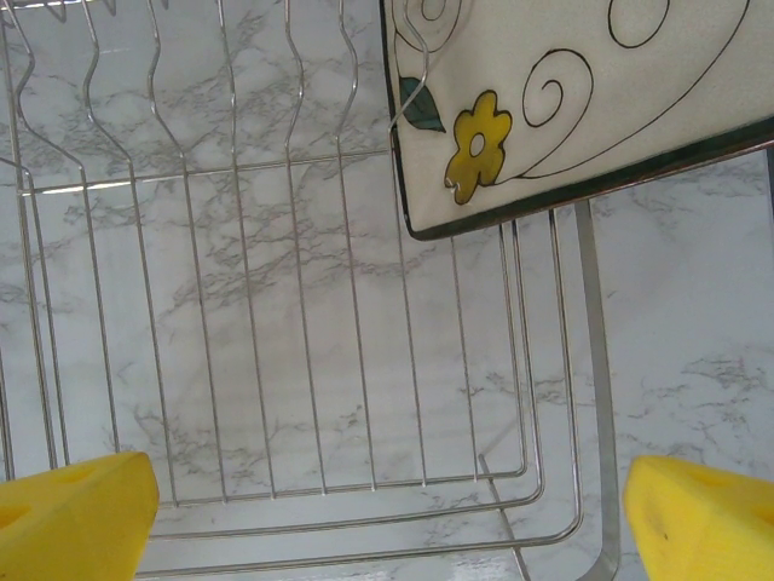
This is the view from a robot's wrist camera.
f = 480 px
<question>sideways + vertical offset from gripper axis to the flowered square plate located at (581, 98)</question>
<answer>2.5 in to the right, 2.6 in up.</answer>
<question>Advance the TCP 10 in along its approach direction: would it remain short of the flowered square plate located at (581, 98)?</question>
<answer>Nope.</answer>
